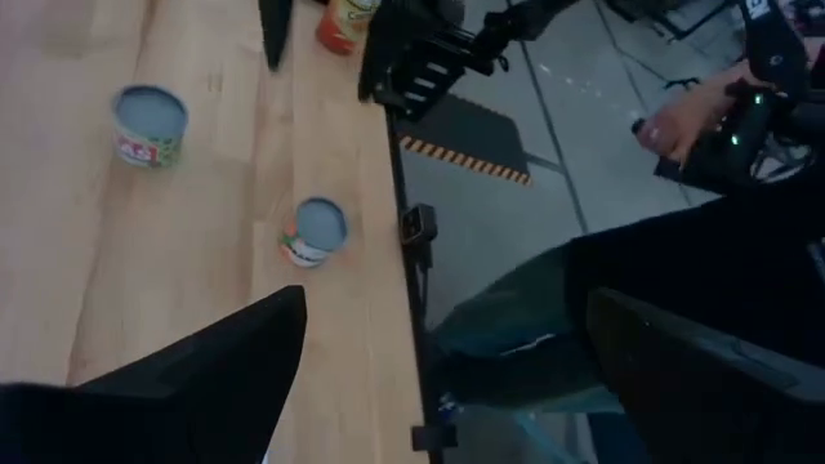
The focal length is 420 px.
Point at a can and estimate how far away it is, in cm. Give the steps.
Pixel: (150, 111)
Edges: (150, 85), (150, 166)
Size in the image = 166 - 85 = 81 px
Real size ≈ 8.1 cm
Distance from the camera = focal length · real size / size in the image = 420 · 8.1 / 81 = 42.0 cm
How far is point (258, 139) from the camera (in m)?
0.526
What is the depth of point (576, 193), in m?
2.704
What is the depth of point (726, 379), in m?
0.066
